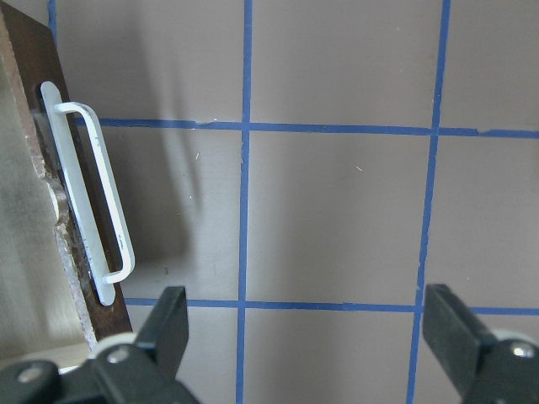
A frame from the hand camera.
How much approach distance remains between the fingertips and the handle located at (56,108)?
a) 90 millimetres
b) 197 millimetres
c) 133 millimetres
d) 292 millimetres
b
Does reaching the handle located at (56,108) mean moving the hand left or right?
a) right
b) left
b
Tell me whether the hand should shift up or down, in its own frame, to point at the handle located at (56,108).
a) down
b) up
b
